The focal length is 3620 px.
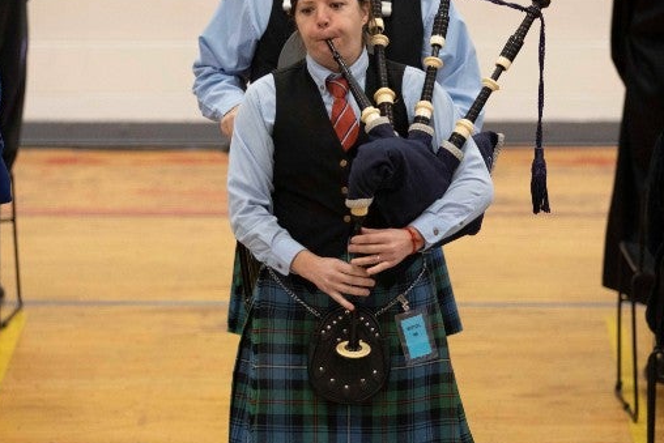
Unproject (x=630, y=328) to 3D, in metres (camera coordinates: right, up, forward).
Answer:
(1.02, -0.37, 12.41)

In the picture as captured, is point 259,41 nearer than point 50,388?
Yes

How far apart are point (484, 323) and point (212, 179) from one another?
386cm

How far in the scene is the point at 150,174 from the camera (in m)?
16.3

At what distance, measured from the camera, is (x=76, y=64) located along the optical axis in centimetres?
1722

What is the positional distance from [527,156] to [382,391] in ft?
30.0

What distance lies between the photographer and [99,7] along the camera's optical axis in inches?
674

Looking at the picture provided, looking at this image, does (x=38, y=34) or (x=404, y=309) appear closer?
(x=404, y=309)

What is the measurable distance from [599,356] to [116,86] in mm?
5924

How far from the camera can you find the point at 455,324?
27.8 ft

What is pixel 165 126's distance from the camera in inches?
683

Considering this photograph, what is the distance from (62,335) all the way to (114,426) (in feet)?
5.34

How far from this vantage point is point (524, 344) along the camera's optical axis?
12.0 meters

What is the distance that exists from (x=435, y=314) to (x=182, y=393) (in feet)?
10.9

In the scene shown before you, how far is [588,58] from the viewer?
17.1 meters

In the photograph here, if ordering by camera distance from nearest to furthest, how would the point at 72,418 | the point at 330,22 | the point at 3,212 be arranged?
the point at 330,22 → the point at 72,418 → the point at 3,212

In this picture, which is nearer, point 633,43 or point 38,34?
point 633,43

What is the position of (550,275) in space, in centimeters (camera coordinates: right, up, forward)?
(81, -20, 1347)

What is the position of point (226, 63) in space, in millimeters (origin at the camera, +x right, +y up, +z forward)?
(-255, 383, 8769)

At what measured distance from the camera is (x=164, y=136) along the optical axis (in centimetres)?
1740

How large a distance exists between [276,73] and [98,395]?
346 centimetres

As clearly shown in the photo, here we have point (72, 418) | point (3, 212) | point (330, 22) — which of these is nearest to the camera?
point (330, 22)

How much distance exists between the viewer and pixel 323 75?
764cm
